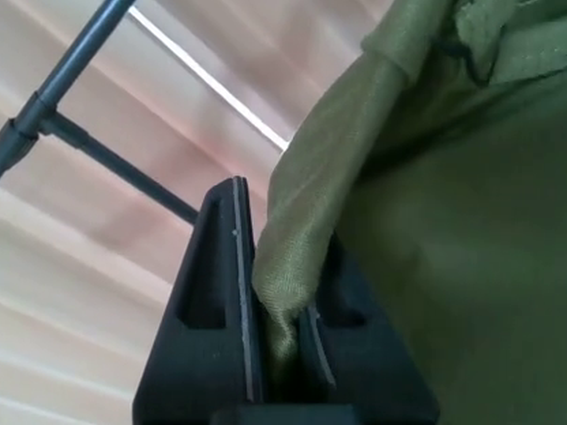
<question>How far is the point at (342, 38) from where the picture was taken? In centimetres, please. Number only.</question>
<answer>72.0</answer>
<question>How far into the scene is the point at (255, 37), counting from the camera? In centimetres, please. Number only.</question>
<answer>68.4</answer>
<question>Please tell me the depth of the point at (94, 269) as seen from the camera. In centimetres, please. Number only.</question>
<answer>86.9</answer>
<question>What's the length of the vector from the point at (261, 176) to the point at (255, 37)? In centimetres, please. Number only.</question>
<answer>25.8</answer>
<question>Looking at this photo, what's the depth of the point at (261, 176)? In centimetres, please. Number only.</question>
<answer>84.7</answer>
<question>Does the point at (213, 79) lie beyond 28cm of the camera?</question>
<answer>Yes.</answer>
